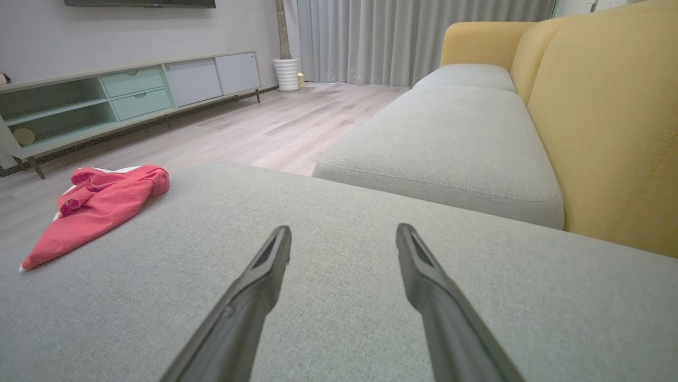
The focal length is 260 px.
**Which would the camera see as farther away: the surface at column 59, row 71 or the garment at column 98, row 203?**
the surface at column 59, row 71

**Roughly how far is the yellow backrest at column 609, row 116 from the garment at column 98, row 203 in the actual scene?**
89cm

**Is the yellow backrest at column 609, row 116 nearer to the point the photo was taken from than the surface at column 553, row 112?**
yep

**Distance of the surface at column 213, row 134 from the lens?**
201cm

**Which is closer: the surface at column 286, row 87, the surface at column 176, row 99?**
the surface at column 176, row 99

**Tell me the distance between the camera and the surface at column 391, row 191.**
58cm

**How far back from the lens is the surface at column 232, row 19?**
274cm

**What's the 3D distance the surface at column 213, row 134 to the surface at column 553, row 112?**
207cm

